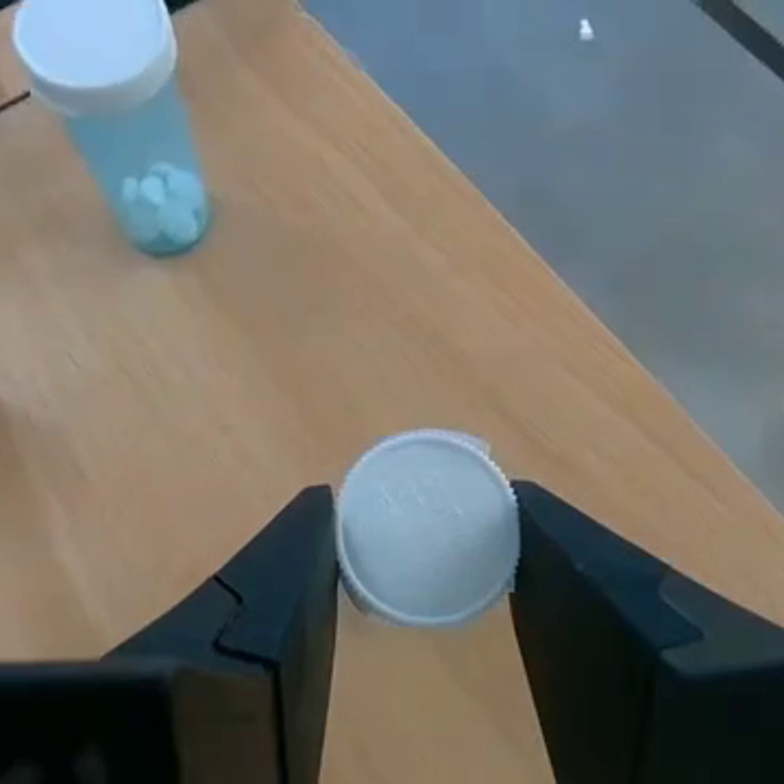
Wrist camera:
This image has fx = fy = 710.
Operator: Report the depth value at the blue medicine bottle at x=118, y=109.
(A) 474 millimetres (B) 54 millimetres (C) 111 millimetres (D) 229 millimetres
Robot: (C) 111 millimetres
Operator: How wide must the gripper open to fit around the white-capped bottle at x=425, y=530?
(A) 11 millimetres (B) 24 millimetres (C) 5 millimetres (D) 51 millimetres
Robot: (B) 24 millimetres
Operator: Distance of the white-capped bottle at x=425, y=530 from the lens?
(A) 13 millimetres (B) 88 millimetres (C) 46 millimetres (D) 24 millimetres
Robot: (B) 88 millimetres
